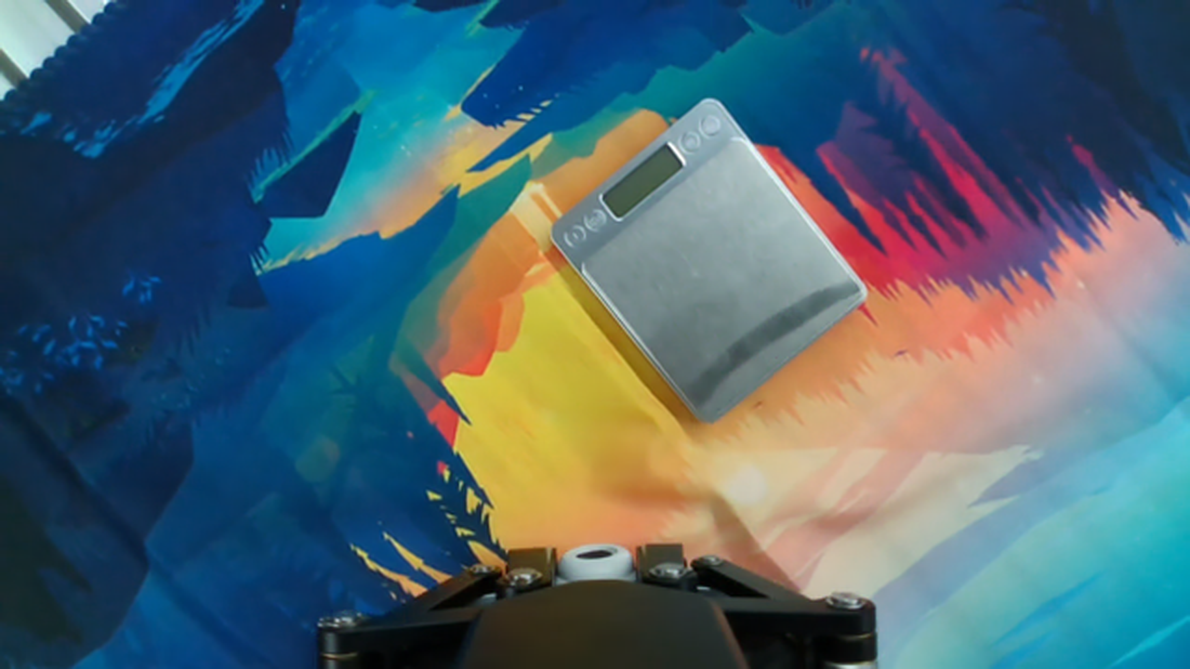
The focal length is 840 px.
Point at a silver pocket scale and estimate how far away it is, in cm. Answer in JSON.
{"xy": [696, 248], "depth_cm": 41.8}
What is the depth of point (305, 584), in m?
0.43
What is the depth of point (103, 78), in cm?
41.9
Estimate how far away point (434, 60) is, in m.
0.42
